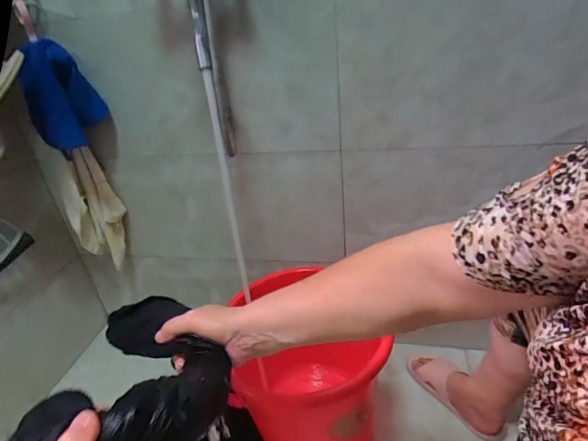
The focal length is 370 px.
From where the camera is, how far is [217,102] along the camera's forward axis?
0.72 m

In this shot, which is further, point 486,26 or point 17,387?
point 17,387

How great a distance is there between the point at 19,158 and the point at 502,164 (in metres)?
1.19

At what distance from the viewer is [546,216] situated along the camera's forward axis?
26.3 centimetres

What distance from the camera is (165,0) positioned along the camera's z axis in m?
0.76

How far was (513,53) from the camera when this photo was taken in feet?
2.12

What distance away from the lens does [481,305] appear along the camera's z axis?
0.35 meters

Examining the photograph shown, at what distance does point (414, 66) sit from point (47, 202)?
105.7cm

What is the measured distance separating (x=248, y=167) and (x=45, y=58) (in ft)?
1.54

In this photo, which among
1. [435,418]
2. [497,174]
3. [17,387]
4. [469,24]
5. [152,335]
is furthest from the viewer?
[17,387]

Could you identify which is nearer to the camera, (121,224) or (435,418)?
(435,418)

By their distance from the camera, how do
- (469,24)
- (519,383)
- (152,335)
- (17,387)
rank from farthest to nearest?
1. (17,387)
2. (519,383)
3. (469,24)
4. (152,335)

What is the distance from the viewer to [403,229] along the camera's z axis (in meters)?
0.86

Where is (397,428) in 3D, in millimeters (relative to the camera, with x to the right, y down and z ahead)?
(243, 488, 868)

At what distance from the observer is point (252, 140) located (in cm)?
93.3

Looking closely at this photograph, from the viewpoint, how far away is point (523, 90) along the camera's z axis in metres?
0.68

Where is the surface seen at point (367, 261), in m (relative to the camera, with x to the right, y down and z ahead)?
(0.081, 0.045, 0.406)

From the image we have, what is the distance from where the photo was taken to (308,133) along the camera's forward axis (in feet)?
2.87

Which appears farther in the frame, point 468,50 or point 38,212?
point 38,212

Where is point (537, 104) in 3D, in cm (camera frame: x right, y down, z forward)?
(45.1, -21.5, 68.5)

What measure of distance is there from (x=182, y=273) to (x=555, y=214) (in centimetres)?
98.7

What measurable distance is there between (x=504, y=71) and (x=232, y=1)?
547 millimetres

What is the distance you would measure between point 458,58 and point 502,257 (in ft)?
1.67
